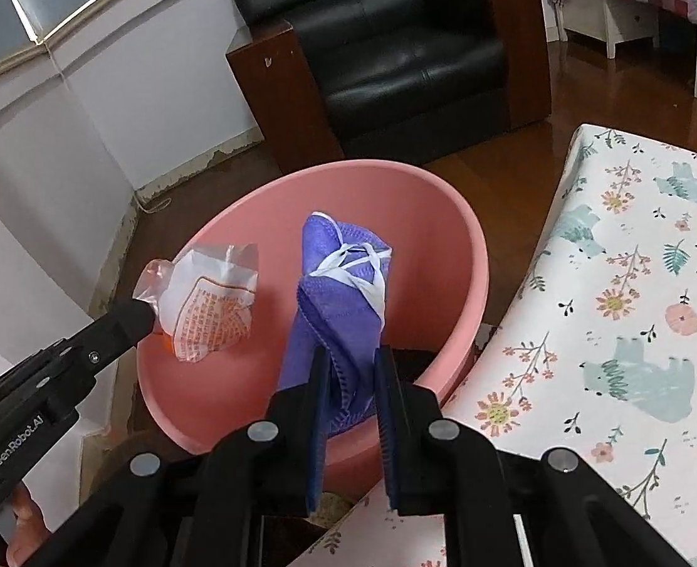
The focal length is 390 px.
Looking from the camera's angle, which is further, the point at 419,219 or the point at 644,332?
the point at 419,219

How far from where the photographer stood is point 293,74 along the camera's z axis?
83.4 cm

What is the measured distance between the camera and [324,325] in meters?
0.129

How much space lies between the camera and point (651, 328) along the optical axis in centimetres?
15.7

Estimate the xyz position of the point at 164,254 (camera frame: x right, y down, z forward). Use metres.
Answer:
(-0.684, -0.101, 1.321)

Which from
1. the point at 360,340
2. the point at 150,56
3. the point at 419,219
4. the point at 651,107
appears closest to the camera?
the point at 360,340

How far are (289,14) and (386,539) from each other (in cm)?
143.2

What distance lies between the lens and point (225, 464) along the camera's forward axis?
0.220 feet

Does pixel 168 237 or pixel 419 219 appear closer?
pixel 419 219

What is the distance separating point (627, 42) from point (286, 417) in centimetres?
221.8

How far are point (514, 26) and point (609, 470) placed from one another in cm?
111.0

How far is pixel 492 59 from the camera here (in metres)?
0.877

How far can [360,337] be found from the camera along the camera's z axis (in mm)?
127

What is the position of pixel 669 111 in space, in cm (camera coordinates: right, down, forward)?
(117.1, -60.6, 93.5)

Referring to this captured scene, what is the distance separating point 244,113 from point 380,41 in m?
0.760

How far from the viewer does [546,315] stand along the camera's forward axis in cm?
18.2

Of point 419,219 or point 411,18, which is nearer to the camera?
point 419,219

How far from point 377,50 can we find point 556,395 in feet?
3.746

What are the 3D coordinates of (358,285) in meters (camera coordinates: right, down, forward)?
(0.004, 0.001, 0.139)

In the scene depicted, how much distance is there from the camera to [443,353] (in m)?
0.151

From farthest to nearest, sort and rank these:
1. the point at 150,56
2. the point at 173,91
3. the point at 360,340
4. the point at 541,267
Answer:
the point at 173,91
the point at 150,56
the point at 541,267
the point at 360,340

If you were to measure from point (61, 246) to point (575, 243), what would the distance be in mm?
1423

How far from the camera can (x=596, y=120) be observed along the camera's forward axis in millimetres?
1027
